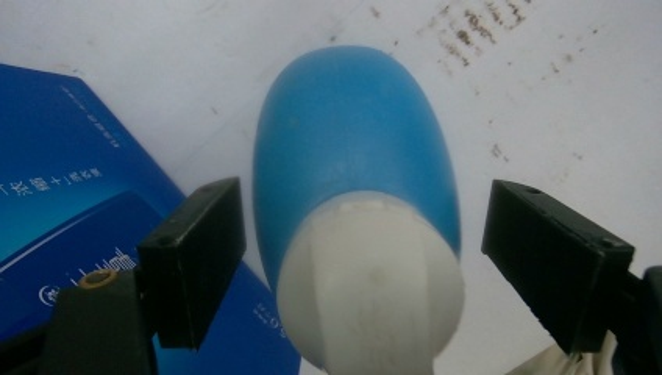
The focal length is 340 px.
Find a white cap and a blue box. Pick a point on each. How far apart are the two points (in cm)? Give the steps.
White cap: at (370, 292), depth ≈ 5.0 cm
Blue box: at (88, 192), depth ≈ 16.6 cm
Offset in the image plane ≈ 12.7 cm
Depth offset = 16.6 - 5.0 = 11.6 cm
Total distance = √(offset in the image plane² + depth offset²) = √(12.7² + 11.6²) = 17.2 cm
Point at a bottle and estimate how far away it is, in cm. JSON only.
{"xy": [356, 214], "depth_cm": 5.6}
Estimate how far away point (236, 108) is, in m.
0.23
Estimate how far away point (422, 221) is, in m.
0.05
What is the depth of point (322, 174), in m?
0.07
